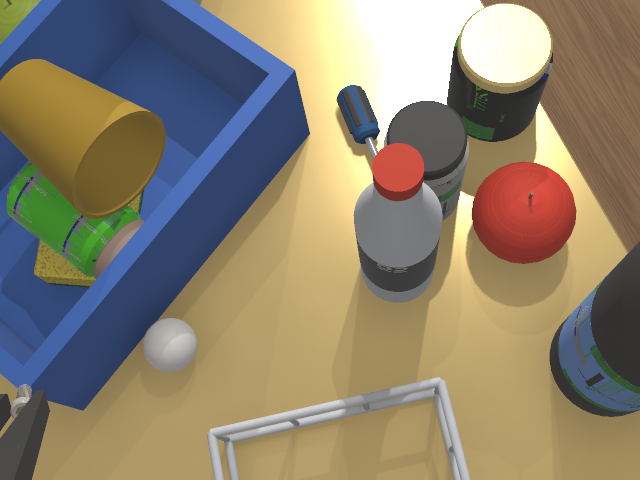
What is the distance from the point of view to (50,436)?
717mm

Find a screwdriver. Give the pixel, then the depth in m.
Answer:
(359, 116), 0.747 m

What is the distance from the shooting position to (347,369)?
2.338 feet

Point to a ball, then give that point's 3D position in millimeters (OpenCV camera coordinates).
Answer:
(170, 344), at (-116, 81, 687)

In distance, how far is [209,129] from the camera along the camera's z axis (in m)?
0.78

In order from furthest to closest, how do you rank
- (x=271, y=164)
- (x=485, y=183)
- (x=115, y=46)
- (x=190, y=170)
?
(x=115, y=46) > (x=271, y=164) > (x=485, y=183) > (x=190, y=170)

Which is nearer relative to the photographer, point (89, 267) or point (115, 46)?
point (89, 267)

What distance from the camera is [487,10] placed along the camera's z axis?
26.52 inches

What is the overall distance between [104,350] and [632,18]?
4.083ft

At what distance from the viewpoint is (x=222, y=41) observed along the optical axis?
0.67m

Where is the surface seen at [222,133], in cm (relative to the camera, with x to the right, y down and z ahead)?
(-7.1, -7.8, 64.8)

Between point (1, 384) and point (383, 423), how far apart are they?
316mm

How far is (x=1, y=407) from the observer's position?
1.581 feet

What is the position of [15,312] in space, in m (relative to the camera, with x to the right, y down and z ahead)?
(-0.256, 0.061, 0.746)

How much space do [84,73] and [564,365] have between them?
0.47 m

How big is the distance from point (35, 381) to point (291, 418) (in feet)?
0.59

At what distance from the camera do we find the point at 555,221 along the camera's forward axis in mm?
663

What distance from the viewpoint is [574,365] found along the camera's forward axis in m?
0.62

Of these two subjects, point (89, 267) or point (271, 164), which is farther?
point (271, 164)
